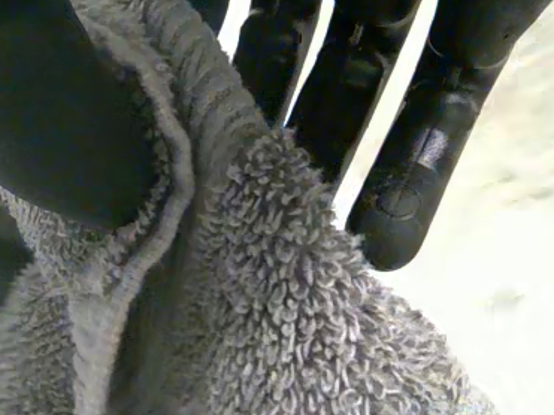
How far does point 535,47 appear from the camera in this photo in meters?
0.678

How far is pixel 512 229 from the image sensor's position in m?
0.684

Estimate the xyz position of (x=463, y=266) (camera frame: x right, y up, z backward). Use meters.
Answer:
(0.214, -0.070, -0.711)

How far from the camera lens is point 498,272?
0.690m

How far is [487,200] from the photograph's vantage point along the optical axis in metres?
0.700

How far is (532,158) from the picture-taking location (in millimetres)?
676

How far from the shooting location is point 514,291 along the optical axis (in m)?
0.679

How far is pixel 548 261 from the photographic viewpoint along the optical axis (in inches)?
26.08

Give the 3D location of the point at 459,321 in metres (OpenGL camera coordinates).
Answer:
(0.211, -0.135, -0.710)

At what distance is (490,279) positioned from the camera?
2.276ft

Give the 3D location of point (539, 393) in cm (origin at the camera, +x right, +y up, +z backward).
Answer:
(28.3, -20.3, -66.1)

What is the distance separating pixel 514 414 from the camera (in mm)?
674
